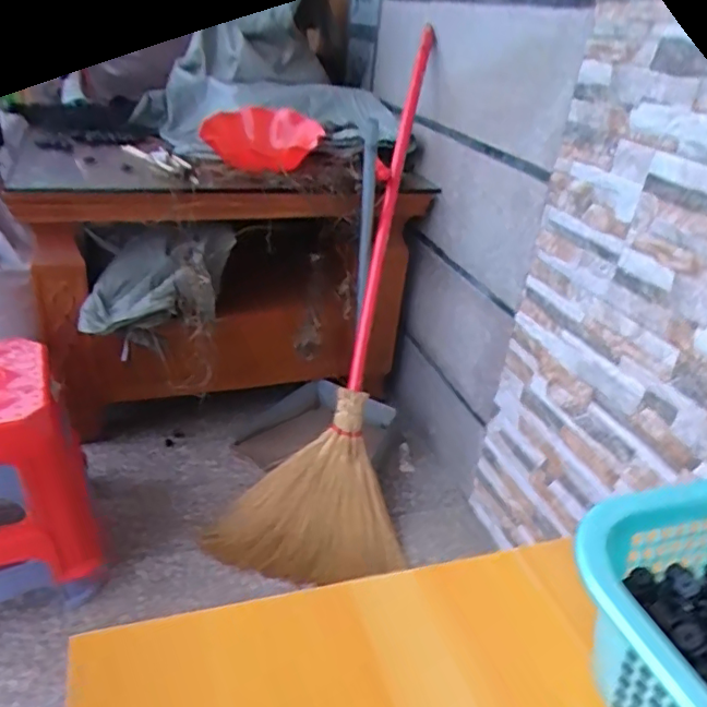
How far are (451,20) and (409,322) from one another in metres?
0.632

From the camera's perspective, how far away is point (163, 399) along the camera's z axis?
1248 mm

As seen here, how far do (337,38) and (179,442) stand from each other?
1248 millimetres

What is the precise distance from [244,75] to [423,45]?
1.896 ft

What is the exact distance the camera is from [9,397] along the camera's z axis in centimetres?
78.9

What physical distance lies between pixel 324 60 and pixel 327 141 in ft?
1.976

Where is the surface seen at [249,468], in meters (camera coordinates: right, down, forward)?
(-0.203, 0.225, 1.195)

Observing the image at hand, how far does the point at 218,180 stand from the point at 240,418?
49.5 centimetres

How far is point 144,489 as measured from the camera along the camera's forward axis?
1154mm

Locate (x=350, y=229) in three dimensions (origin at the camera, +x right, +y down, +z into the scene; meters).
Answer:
(-0.005, -0.244, 1.203)

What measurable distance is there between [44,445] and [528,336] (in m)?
0.743

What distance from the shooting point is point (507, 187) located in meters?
1.047

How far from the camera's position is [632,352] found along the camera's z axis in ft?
2.594

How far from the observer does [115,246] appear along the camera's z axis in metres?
1.117

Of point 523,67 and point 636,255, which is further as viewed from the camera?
point 523,67

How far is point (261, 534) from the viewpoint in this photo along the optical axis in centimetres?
106.9

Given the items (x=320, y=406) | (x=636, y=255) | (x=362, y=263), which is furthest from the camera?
(x=320, y=406)

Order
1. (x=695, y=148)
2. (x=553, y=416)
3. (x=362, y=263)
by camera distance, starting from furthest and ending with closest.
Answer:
(x=362, y=263)
(x=553, y=416)
(x=695, y=148)

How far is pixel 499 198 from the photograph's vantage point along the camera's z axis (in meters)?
1.062

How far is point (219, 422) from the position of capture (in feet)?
4.296

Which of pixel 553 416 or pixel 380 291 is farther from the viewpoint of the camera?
pixel 380 291

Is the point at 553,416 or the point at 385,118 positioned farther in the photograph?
the point at 385,118

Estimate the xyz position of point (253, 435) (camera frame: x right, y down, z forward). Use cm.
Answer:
(-21.7, 17.9, 133.1)
